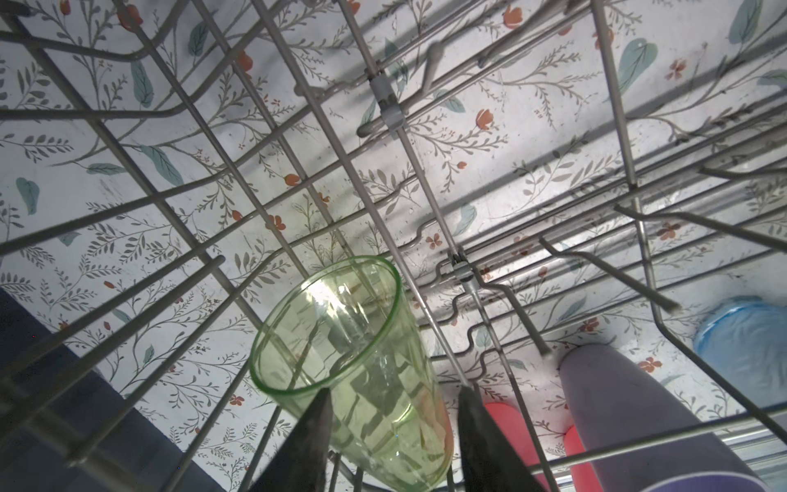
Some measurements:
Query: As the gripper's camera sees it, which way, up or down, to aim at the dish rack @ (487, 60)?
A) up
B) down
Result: A)
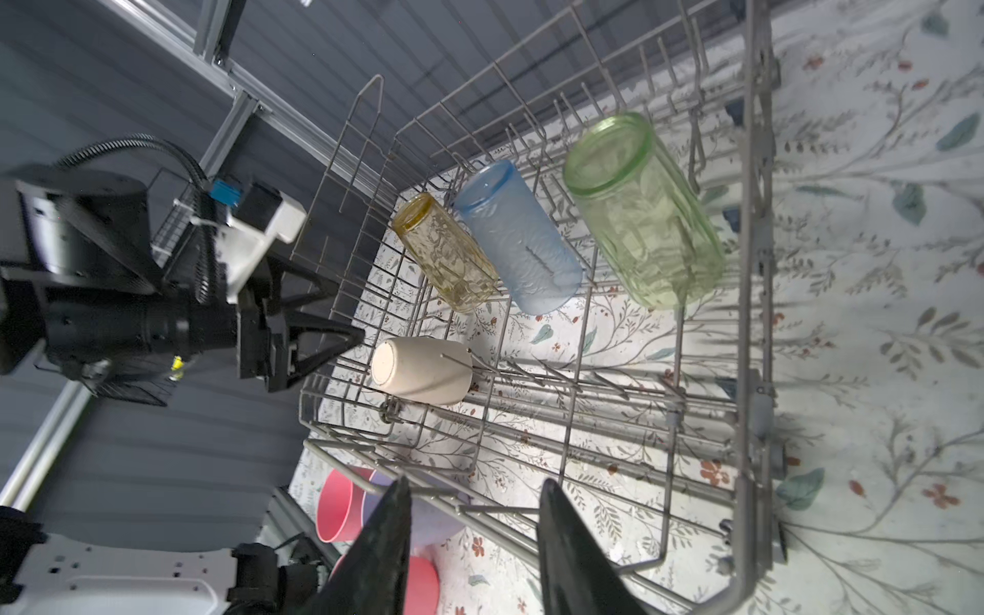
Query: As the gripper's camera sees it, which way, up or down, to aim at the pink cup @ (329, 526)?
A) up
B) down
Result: B)
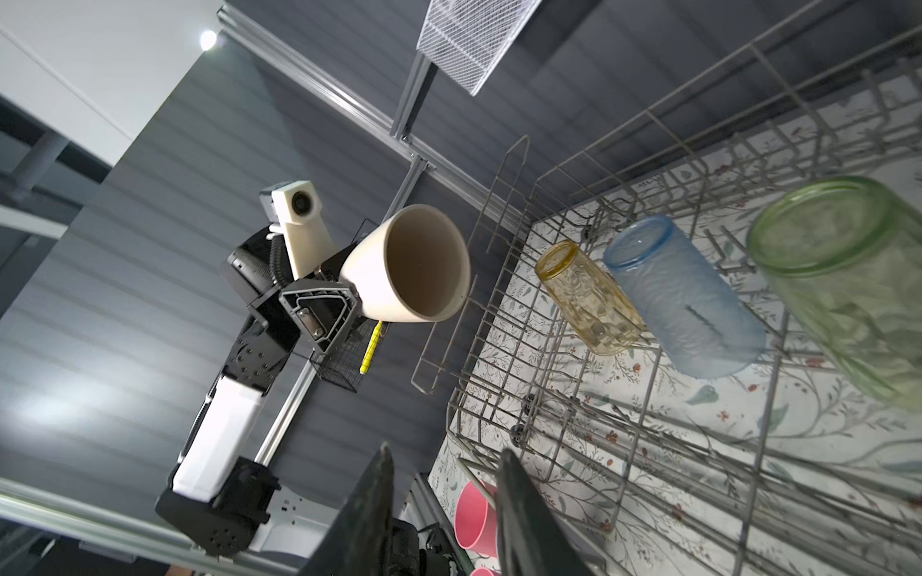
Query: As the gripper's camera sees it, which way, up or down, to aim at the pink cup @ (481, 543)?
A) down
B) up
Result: A)
